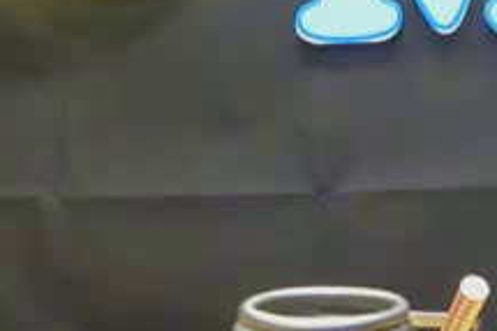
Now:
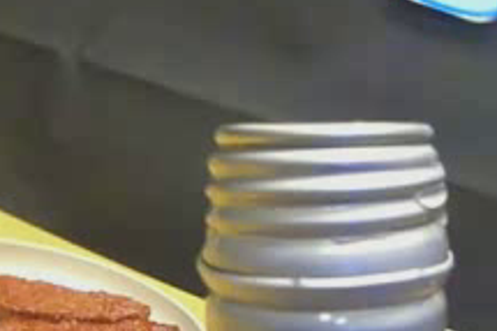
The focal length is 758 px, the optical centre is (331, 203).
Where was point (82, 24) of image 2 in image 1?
[51, 160]
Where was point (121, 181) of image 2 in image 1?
[127, 287]
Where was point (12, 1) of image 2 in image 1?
out of view
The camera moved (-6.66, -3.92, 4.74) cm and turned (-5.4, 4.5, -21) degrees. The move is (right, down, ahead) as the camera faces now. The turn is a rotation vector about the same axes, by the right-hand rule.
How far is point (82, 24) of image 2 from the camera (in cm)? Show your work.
Match in image 1: (51, 160)
Lens distortion: too large to triangulate
Depth ~ 71.4 cm
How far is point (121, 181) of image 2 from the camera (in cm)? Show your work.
Match in image 1: (127, 287)
Lens distortion: too large to triangulate
Depth ~ 71.7 cm
